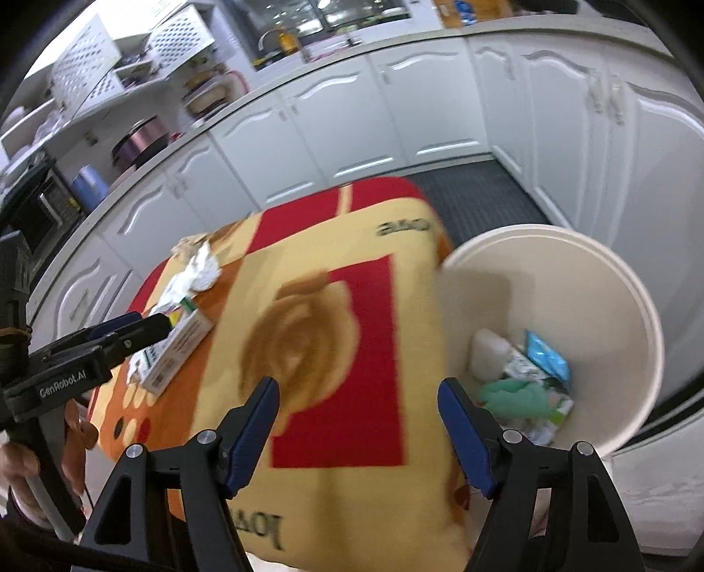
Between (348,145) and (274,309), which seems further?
(348,145)

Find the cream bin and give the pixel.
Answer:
(637,317)

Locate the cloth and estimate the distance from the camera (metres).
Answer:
(334,246), 0.253 metres

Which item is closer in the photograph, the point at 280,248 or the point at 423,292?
the point at 423,292

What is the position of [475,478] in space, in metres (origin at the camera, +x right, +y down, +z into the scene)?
(0.037, 0.051, 0.066)

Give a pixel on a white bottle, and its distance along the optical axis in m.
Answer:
[489, 352], 0.367 m

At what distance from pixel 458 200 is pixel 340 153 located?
65.1 cm

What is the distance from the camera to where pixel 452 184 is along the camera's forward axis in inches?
44.85

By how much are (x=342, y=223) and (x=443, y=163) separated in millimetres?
1280

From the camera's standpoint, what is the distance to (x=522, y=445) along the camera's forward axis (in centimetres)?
6.5

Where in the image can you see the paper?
(198, 273)

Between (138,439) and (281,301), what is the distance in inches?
8.87

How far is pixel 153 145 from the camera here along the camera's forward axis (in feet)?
2.68

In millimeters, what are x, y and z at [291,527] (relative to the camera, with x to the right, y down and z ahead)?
(-36, 123, 117)

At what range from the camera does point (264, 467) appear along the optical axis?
14.7cm

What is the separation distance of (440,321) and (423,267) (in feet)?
0.16

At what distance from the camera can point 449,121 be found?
1.03 meters

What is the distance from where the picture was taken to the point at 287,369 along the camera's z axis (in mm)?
189

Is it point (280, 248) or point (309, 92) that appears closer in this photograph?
point (280, 248)

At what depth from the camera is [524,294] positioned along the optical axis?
1.077 feet

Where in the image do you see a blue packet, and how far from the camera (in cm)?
[546, 357], 34.9 cm

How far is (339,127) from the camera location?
1.11 meters

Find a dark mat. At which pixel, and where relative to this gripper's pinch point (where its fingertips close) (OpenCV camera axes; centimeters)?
(475, 198), offset (52.3, -53.3, 89.2)
